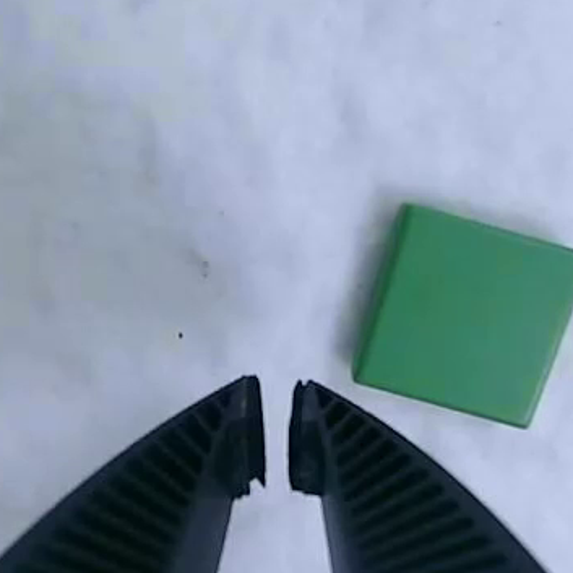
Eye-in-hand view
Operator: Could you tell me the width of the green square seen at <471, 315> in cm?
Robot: ~3.7 cm
